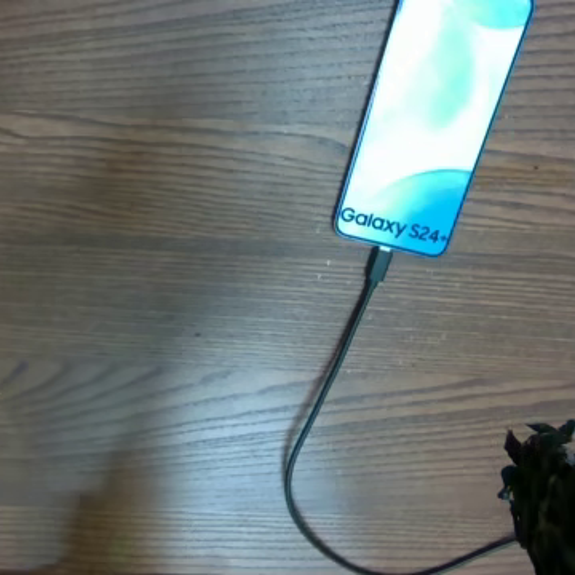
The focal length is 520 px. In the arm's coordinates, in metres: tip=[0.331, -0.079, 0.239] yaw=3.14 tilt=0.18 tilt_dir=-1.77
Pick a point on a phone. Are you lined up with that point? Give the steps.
Phone: pixel (454, 39)
Spot straight below the gripper: (219, 235)
Error right in the image ≈ 0.133 m
Error up in the image ≈ 0.117 m
Image right, in the arm's axes = (cos(yaw), sin(yaw)) = (cos(3.14), sin(3.14)) = (-1.000, 0.002)
Image up, in the arm's axes = (-sin(yaw), cos(yaw)) = (-0.002, -1.000)
Move = error right · image right + error up · image up = 0.133 · (-1.000, 0.002) + 0.117 · (-0.002, -1.000) = (-0.133, -0.117) m
Target = tip + move = (0.331, -0.079) + (-0.133, -0.117) = (0.198, -0.196) m
Length of the move = √((-0.133)² + (-0.117)²) = 0.177 m
Lined up (within 0.02 m)? 0.177 ≥ 0.02, so no
